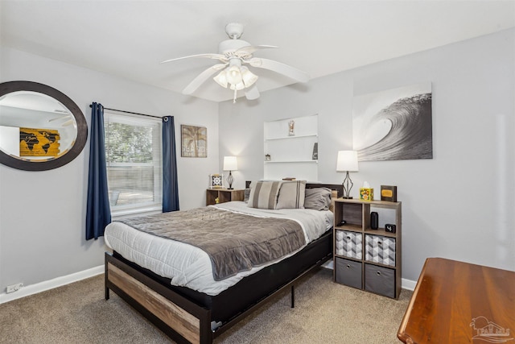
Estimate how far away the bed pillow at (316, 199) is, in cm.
324.8
